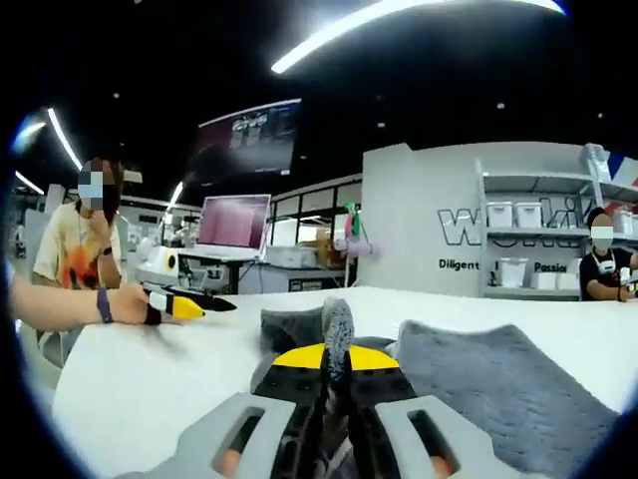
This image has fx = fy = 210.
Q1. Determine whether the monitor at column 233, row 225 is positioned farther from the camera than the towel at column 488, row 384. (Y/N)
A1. Y.

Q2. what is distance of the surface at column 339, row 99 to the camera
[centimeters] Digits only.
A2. 203.7

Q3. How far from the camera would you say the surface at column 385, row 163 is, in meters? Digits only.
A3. 2.850

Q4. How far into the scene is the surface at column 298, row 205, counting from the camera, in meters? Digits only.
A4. 5.043

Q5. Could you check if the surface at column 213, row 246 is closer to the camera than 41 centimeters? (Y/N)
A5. N.

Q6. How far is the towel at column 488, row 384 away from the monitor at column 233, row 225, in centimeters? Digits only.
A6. 91.9

